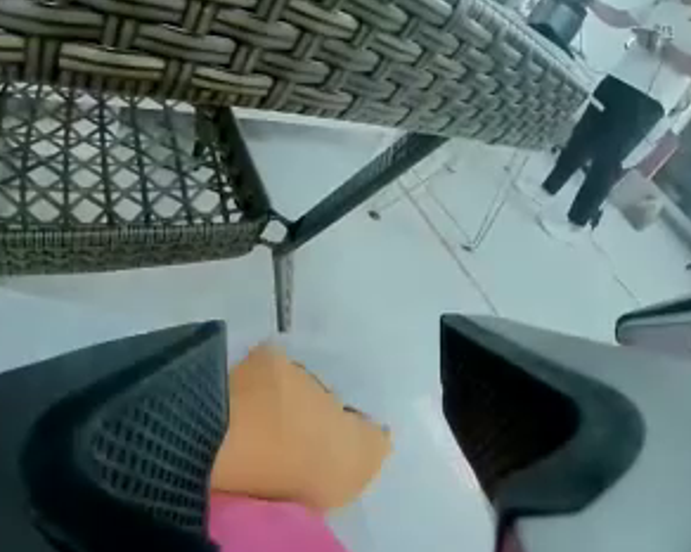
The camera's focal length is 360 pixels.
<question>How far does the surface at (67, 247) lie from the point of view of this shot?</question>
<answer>28.5 cm.</answer>
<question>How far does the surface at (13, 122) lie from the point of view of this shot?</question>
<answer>30.5 cm.</answer>
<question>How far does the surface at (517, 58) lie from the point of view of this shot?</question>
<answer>13.6 cm.</answer>
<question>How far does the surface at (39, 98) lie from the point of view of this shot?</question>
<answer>33.8 cm.</answer>
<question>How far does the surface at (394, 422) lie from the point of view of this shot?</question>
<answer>74.5 cm.</answer>
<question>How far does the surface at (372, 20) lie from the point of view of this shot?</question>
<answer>8.6 cm.</answer>
